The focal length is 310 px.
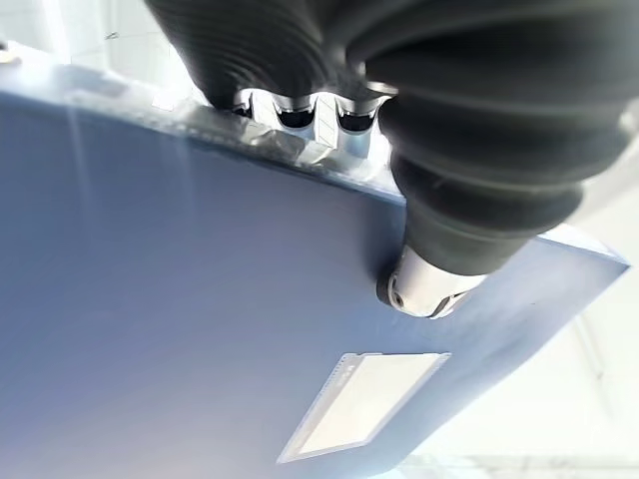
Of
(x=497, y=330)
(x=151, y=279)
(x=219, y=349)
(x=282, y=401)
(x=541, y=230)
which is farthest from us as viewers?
(x=497, y=330)

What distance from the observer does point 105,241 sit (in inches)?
2.71

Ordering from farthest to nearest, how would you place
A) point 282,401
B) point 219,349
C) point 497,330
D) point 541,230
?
point 497,330, point 282,401, point 219,349, point 541,230

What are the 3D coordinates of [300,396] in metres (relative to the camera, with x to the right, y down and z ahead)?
(-0.011, 0.060, 0.135)

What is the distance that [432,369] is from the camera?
0.164 meters

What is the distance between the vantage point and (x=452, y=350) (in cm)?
15.9

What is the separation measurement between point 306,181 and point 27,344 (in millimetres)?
80

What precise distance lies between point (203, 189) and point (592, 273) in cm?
19.0

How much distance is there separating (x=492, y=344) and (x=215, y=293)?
0.152 meters

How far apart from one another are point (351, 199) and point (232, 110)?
47 millimetres

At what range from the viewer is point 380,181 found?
0.093 metres

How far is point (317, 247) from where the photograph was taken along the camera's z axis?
0.297 ft

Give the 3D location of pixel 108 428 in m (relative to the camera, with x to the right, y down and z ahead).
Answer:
(-0.073, 0.058, 0.106)

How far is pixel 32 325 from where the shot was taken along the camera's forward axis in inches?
2.93

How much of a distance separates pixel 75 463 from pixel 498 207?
0.511 feet

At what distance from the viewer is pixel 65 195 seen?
0.199ft

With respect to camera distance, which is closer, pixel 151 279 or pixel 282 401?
pixel 151 279

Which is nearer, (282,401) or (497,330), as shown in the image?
(282,401)

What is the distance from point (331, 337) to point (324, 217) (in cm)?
5.2

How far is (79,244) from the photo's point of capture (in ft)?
0.221

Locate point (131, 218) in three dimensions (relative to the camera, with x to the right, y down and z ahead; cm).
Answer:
(-4.2, -0.9, 6.8)

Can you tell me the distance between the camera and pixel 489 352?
17.5 cm

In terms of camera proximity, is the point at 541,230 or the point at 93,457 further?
the point at 93,457
